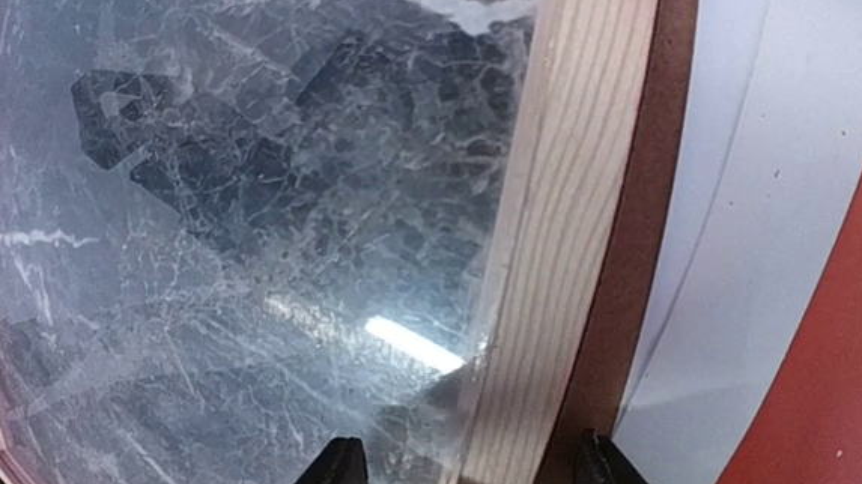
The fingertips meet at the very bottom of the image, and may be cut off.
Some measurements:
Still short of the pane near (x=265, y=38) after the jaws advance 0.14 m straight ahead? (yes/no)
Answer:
No.
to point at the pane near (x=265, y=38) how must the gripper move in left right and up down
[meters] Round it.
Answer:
0.05 m to the left, then 0.07 m up.
